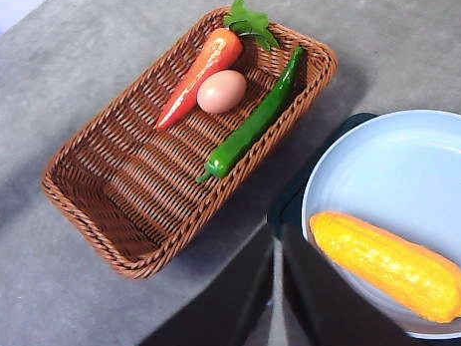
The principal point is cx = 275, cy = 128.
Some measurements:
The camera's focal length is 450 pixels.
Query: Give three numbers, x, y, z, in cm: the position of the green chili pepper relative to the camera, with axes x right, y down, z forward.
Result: (-5.0, 2.8, 43.8)
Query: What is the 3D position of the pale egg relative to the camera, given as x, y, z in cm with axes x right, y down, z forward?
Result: (-5.8, -4.2, 49.0)
